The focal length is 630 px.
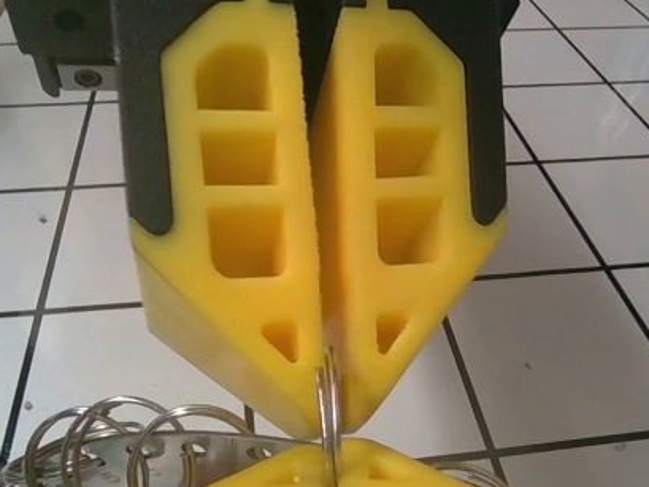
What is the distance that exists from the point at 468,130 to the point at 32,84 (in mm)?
451

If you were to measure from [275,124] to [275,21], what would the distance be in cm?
1.6

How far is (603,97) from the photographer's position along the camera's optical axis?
485mm

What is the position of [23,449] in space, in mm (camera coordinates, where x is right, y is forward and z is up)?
(-124, 254, -85)

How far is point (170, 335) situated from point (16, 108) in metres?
0.409

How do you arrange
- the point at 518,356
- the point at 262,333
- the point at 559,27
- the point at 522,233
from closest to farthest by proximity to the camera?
the point at 262,333, the point at 518,356, the point at 522,233, the point at 559,27

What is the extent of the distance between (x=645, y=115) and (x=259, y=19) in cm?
45.5

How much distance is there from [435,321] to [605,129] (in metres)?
0.413

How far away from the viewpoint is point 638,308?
0.325 m

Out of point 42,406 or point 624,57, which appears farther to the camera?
point 624,57

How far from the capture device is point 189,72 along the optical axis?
0.287ft

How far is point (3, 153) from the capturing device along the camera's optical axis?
0.401 metres

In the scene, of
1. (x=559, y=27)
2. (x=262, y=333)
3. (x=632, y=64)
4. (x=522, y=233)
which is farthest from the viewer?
(x=559, y=27)

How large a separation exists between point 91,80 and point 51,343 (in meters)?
0.193

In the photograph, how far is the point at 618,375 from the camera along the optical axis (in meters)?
0.293

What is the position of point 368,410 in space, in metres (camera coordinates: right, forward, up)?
(0.006, 0.090, -0.024)

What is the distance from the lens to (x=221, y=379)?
0.098 meters

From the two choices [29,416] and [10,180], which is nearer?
[29,416]

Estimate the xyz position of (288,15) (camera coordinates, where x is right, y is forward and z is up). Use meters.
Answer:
(-0.005, 0.093, 0.034)

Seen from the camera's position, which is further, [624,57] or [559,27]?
[559,27]

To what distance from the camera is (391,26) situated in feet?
0.317

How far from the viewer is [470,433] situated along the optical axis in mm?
268

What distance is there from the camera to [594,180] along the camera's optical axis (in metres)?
0.405
